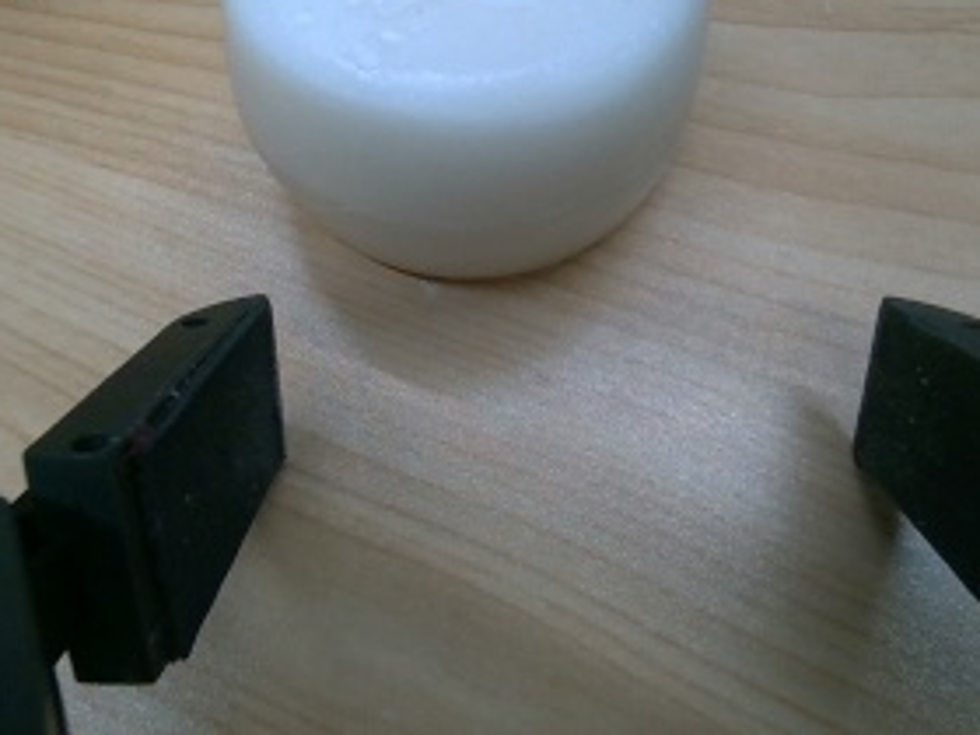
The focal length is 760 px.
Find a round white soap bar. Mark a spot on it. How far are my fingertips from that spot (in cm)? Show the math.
Where the fingertips would meet: at (566, 359), depth ≈ 11.2 cm
Round white soap bar: at (467, 26), depth ≈ 8.9 cm
Ahead = object depth − fingertip depth = 8.9 − 11.2 = -2.3 cm
Right of the fingertips ≈ -1.3 cm
Down from the fingertips ≈ -4.0 cm
Straight-line distance = √(ahead² + right² + down²) = √((-2.3)² + (-1.3)² + (-4.0)²) = 4.8 cm
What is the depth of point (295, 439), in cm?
10.4
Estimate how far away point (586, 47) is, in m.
0.09
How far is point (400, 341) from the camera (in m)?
0.11
